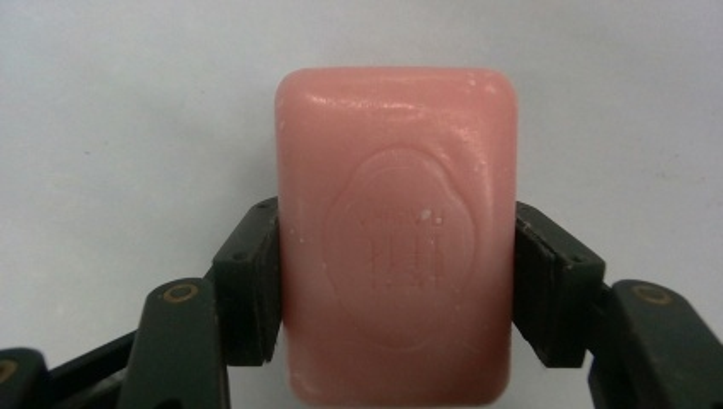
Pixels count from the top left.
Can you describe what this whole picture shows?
A pink, rounded rectangular bar that looks like soap sits between two dark gripper fingers. It has a worn oval emblem pressed into its face. The background is a plain, pale grey surface.
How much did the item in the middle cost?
The photo doesn't show its price, so I can't tell.
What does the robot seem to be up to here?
It seems to be gripping a pink bar of soap between its two fingers.
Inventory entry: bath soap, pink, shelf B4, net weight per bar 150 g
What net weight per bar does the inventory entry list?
The entry lists a net weight of 150 g per bar.
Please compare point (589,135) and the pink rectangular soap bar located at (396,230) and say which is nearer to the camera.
The pink rectangular soap bar located at (396,230) sits closer.
